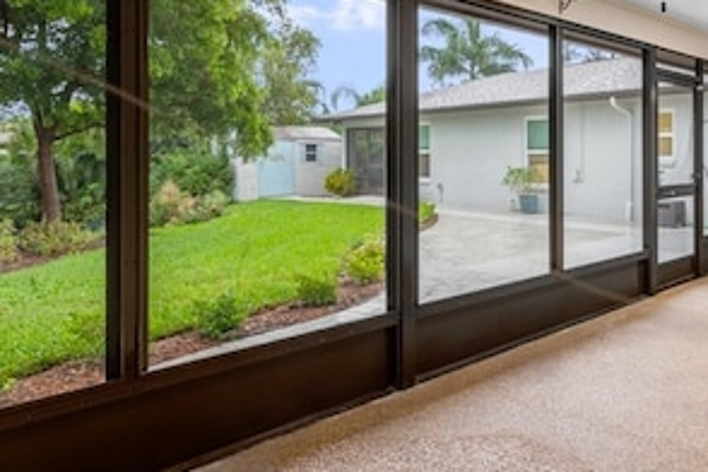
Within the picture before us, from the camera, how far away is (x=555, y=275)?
4.10 m

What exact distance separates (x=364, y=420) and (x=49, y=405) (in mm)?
1248

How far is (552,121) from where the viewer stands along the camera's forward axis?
4.02 m

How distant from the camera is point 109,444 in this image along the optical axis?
266 centimetres

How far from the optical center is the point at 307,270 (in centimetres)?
331

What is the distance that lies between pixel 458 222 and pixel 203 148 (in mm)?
1745

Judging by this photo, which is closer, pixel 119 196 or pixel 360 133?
pixel 119 196

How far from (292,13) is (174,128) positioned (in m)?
0.80

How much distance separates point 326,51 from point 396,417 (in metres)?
1.81

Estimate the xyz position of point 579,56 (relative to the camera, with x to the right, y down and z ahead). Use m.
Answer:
(1.68, -1.35, 4.25)

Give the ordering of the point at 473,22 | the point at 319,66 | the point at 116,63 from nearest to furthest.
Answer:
the point at 116,63 → the point at 319,66 → the point at 473,22

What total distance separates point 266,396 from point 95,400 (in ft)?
2.25

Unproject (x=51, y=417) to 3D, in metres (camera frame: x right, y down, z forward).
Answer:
(-0.98, 0.60, 2.53)

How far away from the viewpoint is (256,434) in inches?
118

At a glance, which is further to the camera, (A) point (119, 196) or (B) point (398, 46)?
(B) point (398, 46)

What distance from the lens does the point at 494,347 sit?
12.5 ft

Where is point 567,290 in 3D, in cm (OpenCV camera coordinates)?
(152, 38, 420)

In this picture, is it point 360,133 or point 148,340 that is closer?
point 148,340

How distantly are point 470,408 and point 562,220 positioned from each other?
5.42 feet

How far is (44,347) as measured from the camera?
2.65 metres

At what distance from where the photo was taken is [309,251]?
3.33 m

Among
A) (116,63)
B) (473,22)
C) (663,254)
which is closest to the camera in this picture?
(116,63)

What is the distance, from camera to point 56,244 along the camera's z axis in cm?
263
